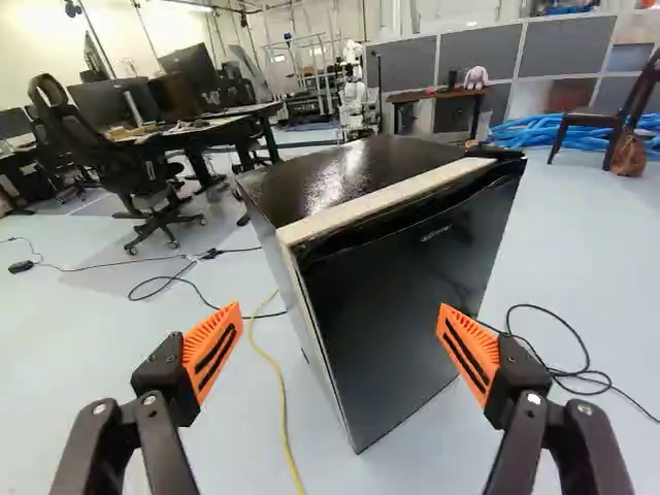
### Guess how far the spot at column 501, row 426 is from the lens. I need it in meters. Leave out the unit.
0.113

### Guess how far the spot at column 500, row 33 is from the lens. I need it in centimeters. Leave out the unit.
252.5

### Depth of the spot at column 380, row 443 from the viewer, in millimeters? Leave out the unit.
792

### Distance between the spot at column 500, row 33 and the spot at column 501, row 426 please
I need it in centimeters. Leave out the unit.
382.2

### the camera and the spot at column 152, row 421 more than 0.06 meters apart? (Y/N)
Y

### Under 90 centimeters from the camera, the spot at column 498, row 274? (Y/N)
N

